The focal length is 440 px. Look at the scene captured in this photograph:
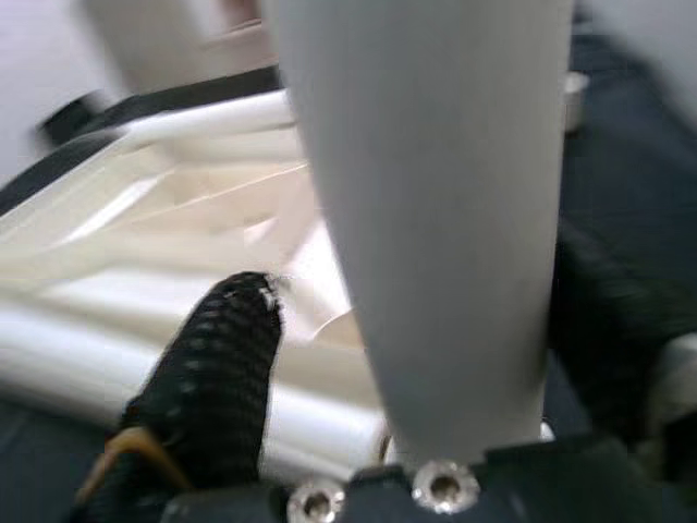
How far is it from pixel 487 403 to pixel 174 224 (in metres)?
0.320

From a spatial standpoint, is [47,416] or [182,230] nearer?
[47,416]

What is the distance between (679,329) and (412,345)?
0.039m

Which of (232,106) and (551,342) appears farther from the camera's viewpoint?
(232,106)

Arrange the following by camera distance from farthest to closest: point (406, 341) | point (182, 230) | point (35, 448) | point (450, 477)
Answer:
1. point (182, 230)
2. point (35, 448)
3. point (406, 341)
4. point (450, 477)

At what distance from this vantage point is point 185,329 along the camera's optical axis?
8.1cm

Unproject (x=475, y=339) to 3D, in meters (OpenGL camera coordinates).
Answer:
(0.021, -0.014, -0.075)

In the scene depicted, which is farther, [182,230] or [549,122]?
[182,230]

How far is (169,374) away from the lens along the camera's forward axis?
72 mm

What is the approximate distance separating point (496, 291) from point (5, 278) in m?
0.328

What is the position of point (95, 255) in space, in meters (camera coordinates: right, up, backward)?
(-0.195, 0.002, -0.337)

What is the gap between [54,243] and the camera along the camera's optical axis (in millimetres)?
355

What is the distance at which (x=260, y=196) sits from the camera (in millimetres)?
358

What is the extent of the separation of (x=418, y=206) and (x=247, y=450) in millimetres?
51

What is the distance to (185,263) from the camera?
0.322 metres

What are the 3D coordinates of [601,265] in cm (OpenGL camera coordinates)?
(4.2, -0.1, -7.4)

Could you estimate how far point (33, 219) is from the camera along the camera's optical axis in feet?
1.189

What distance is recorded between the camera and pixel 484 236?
0.066 meters

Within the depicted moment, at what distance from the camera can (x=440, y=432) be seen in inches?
3.56

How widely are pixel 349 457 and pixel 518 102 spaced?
14.2 cm

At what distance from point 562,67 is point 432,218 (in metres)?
0.027

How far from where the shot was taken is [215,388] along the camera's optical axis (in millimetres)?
72

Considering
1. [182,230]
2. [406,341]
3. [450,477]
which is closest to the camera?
[450,477]
